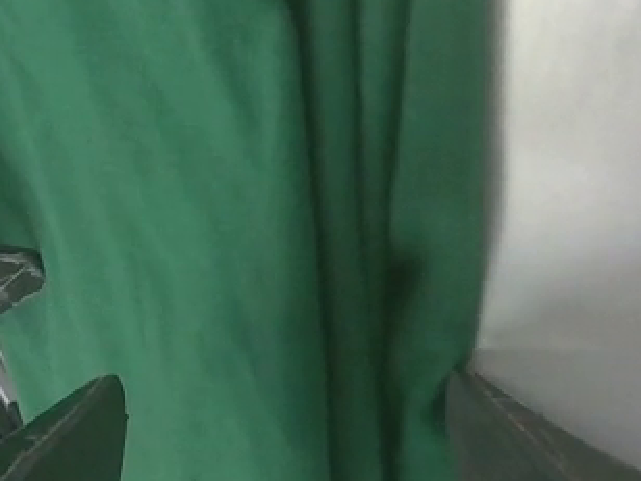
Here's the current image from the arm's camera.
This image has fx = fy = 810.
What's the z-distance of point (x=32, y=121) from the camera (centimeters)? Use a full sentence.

Point (x=32, y=121) appears at a camera distance of 20.9 cm.

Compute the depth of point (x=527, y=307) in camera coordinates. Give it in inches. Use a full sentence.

The z-distance from the camera to point (x=527, y=307) is 5.3 in.

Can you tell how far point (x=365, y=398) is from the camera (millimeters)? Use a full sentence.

The camera sees point (x=365, y=398) at a depth of 150 mm.

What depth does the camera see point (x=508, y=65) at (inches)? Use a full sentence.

From where the picture was taken, point (x=508, y=65) is about 5.0 in away.

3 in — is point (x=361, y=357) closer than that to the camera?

No.

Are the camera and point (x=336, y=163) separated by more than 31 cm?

No.

